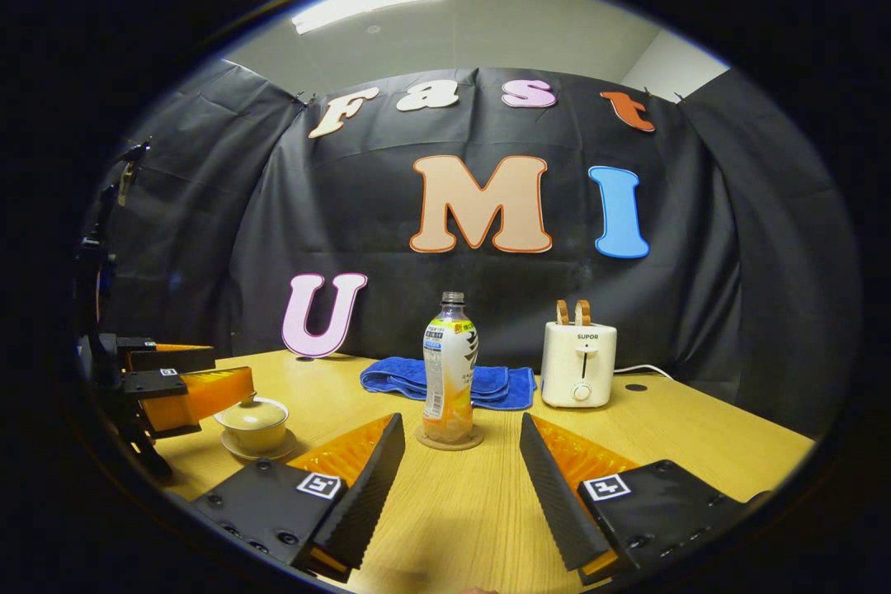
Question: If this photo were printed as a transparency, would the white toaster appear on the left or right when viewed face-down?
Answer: left

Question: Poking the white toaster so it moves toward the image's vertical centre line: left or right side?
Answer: right

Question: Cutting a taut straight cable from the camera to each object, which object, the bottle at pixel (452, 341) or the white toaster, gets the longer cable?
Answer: the white toaster

